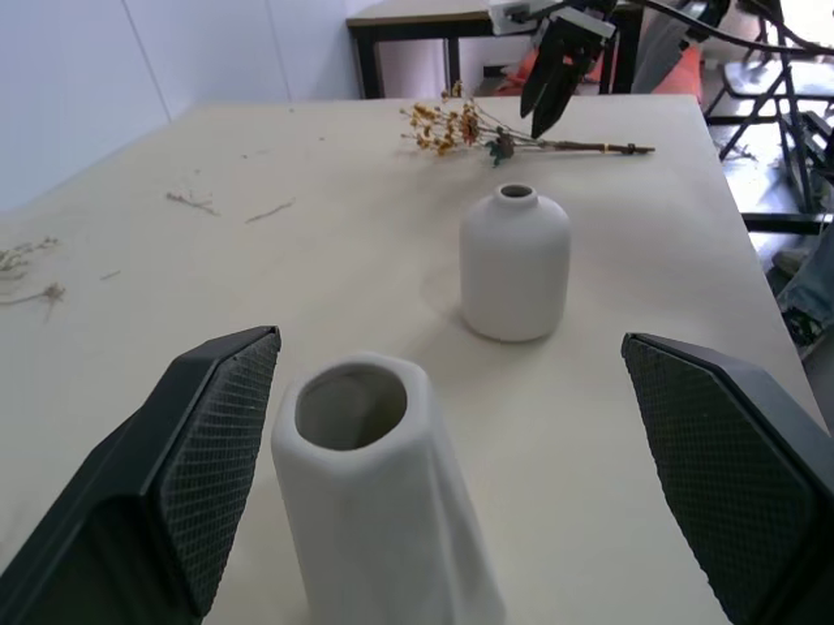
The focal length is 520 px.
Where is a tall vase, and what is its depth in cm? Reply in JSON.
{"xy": [377, 507], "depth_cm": 13.1}
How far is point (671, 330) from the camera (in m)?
0.325
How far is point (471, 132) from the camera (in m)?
0.582
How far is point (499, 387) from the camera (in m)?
0.297
